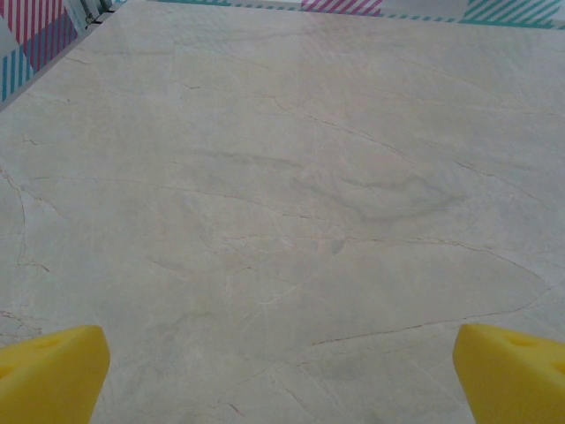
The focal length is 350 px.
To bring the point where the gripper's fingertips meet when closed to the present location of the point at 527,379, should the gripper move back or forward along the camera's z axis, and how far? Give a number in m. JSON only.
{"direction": "back", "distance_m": 0.025}

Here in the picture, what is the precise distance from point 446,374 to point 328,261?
0.229 ft

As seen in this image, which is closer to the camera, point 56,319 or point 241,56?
point 56,319

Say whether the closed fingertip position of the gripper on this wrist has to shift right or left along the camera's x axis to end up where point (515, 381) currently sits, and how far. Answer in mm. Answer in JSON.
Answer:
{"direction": "right", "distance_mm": 49}

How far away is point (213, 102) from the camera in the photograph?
263mm

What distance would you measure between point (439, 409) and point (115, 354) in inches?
5.31

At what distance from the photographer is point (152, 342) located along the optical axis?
15.1cm

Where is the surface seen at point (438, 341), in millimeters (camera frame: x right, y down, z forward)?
(70, 56, 151)

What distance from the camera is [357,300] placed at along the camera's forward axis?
0.163m

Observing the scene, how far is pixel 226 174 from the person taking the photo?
0.215 m

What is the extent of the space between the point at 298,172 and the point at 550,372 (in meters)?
0.165

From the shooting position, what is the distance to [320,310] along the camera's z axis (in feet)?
0.525

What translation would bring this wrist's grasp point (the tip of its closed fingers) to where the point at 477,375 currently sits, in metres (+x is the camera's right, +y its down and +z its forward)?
(0.048, 0.005, -0.009)

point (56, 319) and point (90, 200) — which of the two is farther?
point (90, 200)

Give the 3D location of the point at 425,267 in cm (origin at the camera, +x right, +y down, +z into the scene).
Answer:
(7.4, 2.7, 17.4)

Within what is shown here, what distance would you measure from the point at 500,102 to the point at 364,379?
236 mm

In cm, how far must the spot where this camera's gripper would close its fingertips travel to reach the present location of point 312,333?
6.5

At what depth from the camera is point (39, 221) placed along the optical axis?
0.636ft

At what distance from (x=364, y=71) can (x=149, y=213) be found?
210mm

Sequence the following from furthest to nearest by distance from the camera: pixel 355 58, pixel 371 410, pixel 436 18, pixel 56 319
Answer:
pixel 436 18, pixel 355 58, pixel 56 319, pixel 371 410

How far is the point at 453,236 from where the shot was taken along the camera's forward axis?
0.607ft

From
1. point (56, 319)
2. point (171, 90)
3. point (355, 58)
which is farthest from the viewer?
point (355, 58)

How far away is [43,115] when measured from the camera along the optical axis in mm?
256

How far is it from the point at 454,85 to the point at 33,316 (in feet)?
1.045

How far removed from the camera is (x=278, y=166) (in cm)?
21.9

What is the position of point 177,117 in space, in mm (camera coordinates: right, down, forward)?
(-73, -70, 252)

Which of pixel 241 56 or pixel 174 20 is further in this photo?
pixel 174 20
